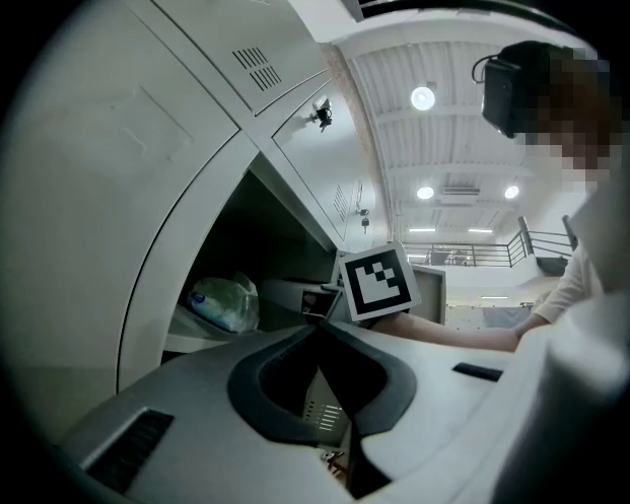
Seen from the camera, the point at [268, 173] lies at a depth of 0.172m.
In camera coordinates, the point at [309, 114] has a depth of 0.223m.
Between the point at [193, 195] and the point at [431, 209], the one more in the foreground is the point at [193, 195].
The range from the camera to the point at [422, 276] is 0.306m.
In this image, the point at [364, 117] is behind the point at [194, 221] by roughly 2.381m.
